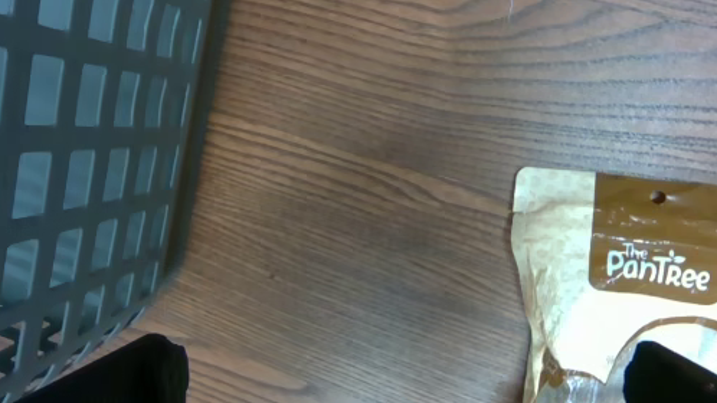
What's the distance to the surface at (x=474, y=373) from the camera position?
296 mm.
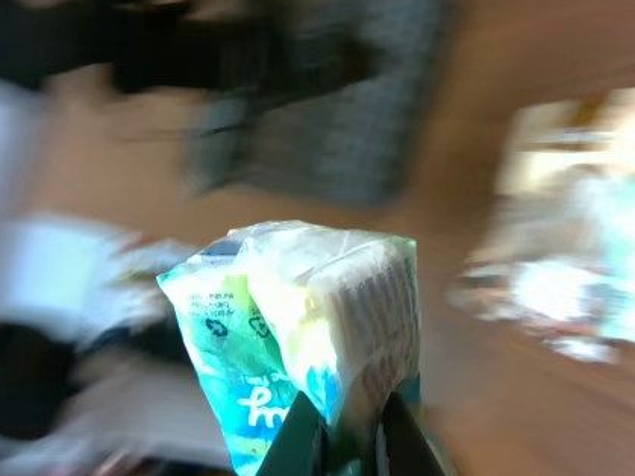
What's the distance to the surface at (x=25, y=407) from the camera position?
375 mm.
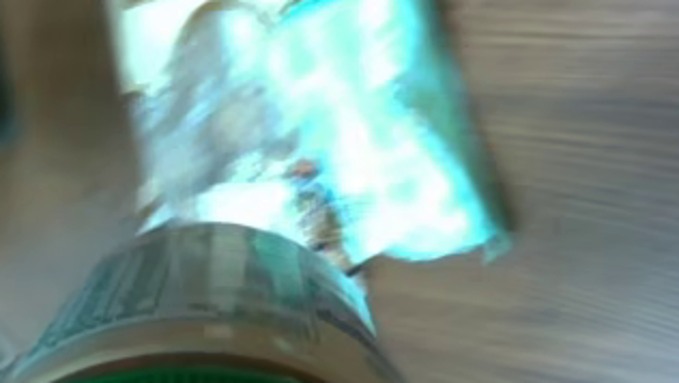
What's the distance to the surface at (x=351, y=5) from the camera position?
274 mm.
